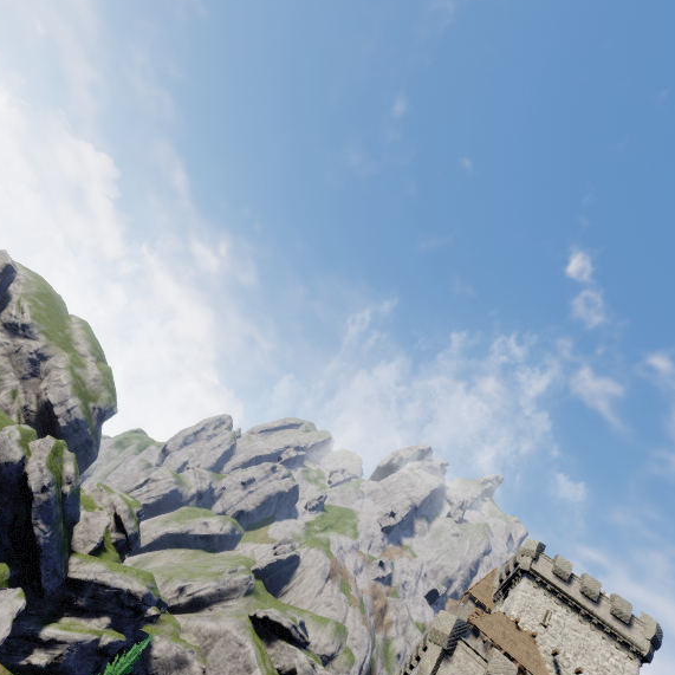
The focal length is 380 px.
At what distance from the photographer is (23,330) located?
66.8 m

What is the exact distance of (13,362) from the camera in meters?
64.5

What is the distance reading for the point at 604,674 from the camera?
3115 centimetres

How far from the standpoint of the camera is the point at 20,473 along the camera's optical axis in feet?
142

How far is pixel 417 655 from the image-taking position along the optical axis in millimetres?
25842

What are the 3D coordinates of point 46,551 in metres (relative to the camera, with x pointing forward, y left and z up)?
(42.48, 31.98, -23.54)

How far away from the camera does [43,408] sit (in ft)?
210

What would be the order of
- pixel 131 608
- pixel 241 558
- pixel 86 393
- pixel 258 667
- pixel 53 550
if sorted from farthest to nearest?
pixel 241 558, pixel 86 393, pixel 258 667, pixel 131 608, pixel 53 550

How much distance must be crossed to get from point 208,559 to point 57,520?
4425cm

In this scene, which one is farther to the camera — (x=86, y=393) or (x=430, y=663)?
(x=86, y=393)

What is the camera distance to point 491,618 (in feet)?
107

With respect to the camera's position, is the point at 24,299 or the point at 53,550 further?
the point at 24,299

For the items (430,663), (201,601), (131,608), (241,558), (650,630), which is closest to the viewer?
(430,663)

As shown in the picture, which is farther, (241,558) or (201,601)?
(241,558)

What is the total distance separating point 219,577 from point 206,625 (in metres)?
11.4

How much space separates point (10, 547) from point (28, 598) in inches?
270

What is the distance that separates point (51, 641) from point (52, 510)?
1345 centimetres

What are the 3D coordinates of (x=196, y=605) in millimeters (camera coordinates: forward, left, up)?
(64925, 23700, -45308)

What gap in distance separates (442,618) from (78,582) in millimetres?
44265

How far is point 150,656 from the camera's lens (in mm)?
50220

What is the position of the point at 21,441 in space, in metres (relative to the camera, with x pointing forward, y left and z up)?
(44.38, 36.38, -11.99)

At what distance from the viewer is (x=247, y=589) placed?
71.8 meters

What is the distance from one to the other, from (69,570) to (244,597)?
1399 inches
